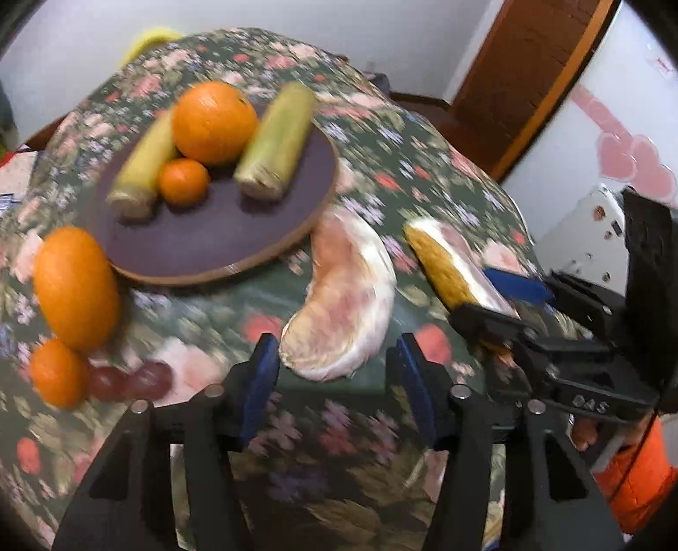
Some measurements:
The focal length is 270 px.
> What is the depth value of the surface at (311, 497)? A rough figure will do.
Roughly 9 cm.
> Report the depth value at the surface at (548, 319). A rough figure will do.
Maybe 19 cm.
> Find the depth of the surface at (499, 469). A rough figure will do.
The surface at (499, 469) sits about 10 cm away.
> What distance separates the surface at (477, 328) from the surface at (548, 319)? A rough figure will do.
Roughly 13 cm in a straight line.
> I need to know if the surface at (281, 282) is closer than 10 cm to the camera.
No.
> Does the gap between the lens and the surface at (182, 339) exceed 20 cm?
No.
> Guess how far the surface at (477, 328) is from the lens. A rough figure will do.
Looks like 13 cm.
